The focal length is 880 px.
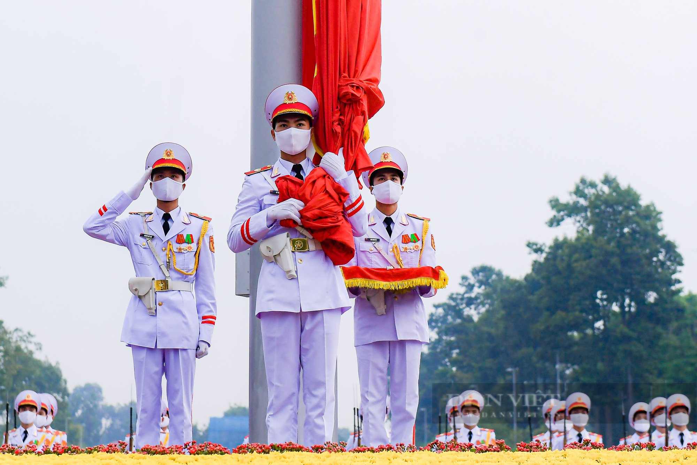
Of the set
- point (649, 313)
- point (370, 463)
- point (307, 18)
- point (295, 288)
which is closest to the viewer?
point (370, 463)

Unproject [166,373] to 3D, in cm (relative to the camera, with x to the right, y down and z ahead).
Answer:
(-118, 92, 573)

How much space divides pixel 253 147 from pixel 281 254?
6.69 feet

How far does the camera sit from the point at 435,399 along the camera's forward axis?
51250 mm

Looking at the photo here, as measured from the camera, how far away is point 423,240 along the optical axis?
6336 mm

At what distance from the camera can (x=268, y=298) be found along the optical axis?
16.1 feet

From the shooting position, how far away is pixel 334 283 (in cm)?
501

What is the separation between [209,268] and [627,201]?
124 ft

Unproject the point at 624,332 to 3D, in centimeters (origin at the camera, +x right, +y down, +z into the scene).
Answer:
(1172, 422, 3747)

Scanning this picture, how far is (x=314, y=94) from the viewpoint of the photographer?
6.28 m

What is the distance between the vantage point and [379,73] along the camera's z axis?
6.72 m

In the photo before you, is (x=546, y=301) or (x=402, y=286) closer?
(x=402, y=286)

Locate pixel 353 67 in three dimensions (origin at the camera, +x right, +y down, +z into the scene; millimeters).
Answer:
(35, -1235, 6609)

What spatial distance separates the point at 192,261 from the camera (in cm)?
588

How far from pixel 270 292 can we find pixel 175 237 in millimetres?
1220

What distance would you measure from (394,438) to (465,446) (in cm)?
124

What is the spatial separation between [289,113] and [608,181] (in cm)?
3934

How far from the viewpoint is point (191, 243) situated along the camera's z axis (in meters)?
5.87

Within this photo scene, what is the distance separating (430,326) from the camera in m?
61.4

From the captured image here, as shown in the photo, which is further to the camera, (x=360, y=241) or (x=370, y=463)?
(x=360, y=241)

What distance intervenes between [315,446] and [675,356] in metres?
35.7

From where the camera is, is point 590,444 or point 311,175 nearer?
point 311,175

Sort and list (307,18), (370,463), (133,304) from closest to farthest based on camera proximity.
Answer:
(370,463), (133,304), (307,18)
